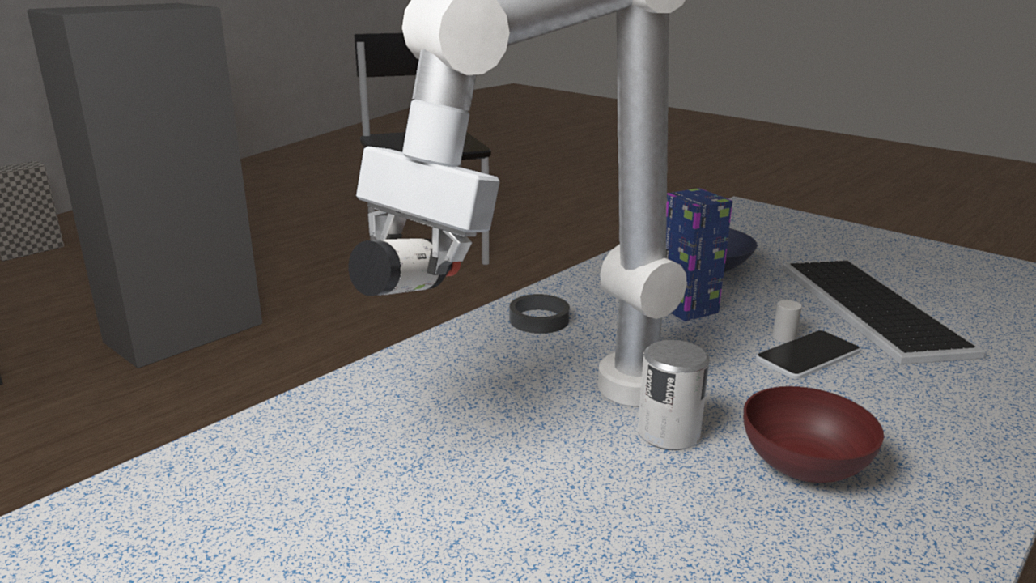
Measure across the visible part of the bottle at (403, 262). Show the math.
Actual size: about 4.9 cm
Endpoints: (402, 240), (405, 292)
Apparent size = sqrt((405 - 402)^2 + (292 - 240)^2) = 52 px
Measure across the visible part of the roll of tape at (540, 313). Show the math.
Actual size: about 9.1 cm
Endpoints: (509, 313), (569, 313)
Apparent size = 569 - 509 = 60 px
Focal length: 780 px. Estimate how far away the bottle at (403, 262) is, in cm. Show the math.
Depth = focal length * actual size / apparent size = 780 * 4.9 / 52 = 73.5 cm
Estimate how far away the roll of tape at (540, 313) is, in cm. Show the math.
Depth = focal length * actual size / apparent size = 780 * 9.1 / 60 = 118.3 cm
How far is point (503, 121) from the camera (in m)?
5.68
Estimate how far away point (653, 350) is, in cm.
89.5
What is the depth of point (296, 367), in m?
2.33
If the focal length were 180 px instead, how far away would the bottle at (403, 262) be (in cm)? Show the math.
Depth = focal length * actual size / apparent size = 180 * 4.9 / 52 = 17.0 cm
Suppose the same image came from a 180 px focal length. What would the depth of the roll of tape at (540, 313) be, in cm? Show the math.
Depth = focal length * actual size / apparent size = 180 * 9.1 / 60 = 27.3 cm
